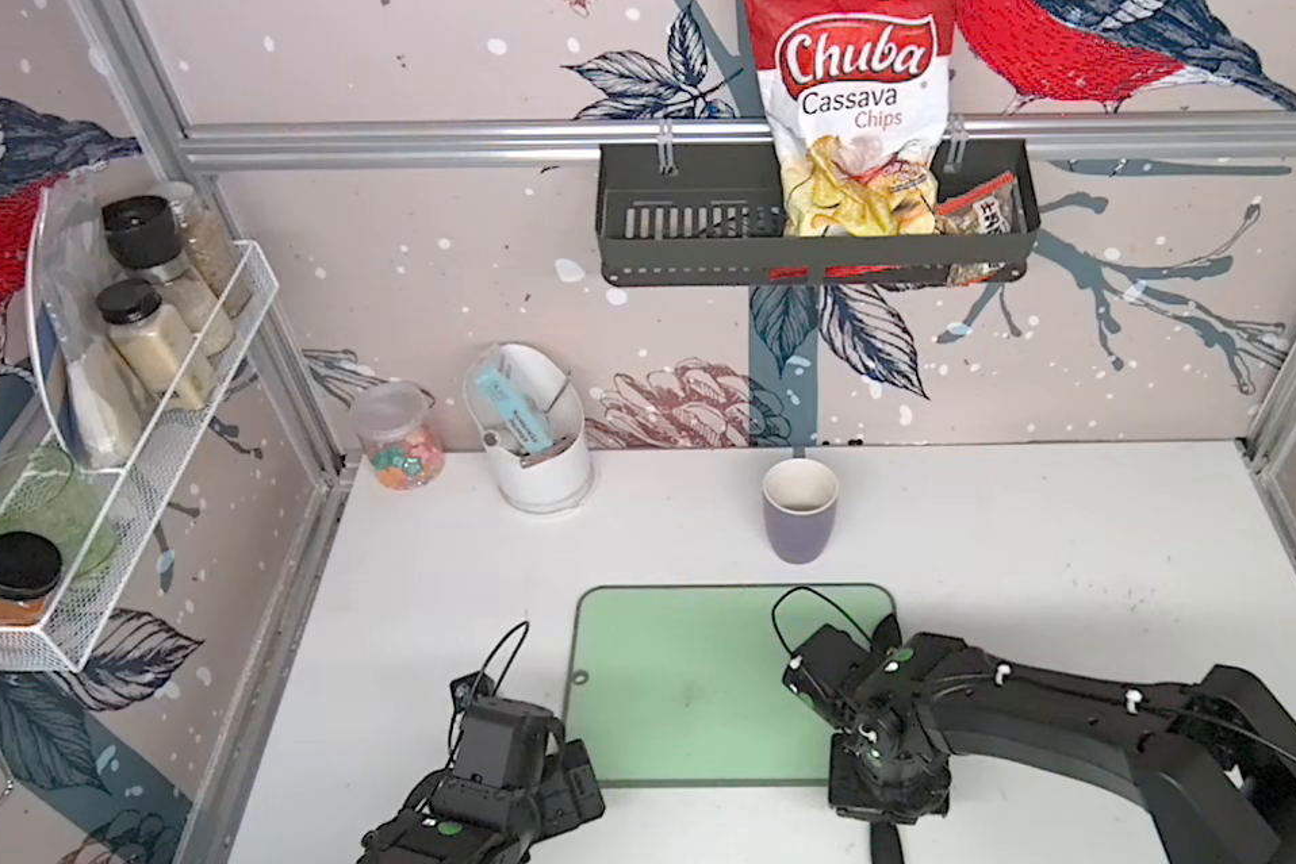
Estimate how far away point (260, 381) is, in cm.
113.7
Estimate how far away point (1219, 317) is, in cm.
116.5
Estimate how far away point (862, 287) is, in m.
1.130
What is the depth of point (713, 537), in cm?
113.6
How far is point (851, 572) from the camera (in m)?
1.114
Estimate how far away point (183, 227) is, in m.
0.855
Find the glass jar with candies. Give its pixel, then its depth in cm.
(401, 429), 114.8 cm
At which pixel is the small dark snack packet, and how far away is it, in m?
(997, 207), 0.876 m
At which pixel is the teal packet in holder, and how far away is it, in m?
(525, 422), 1.061 m
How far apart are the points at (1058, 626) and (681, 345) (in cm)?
54.0
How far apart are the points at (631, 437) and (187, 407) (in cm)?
54.6
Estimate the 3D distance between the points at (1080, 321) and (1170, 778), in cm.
78.8
